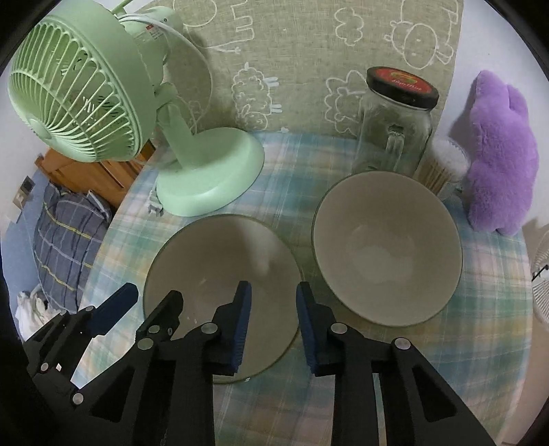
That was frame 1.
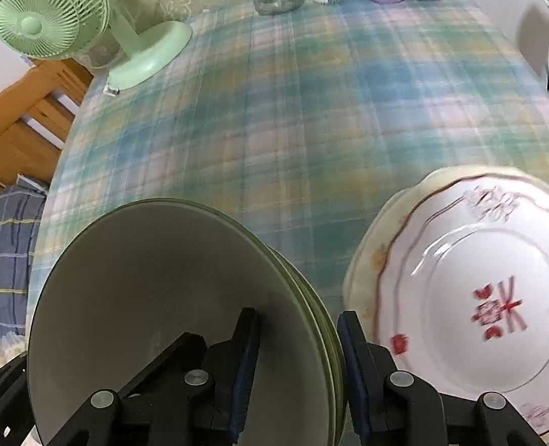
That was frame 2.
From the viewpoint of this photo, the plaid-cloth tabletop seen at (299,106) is 31.1 cm away.
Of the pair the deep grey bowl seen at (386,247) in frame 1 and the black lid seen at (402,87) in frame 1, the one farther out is the deep grey bowl.
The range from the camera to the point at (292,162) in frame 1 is 27.7 cm.
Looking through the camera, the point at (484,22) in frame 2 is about 29.7 cm away.
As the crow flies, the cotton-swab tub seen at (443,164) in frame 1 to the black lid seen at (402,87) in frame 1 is 10.3 cm.
